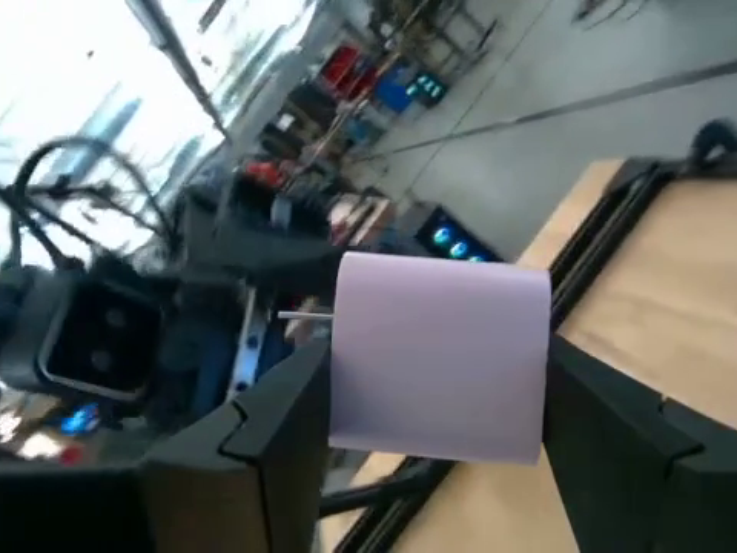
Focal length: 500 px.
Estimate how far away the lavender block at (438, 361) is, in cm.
10.2
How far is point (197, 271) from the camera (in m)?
0.23
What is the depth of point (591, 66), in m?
3.36
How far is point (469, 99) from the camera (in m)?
5.20
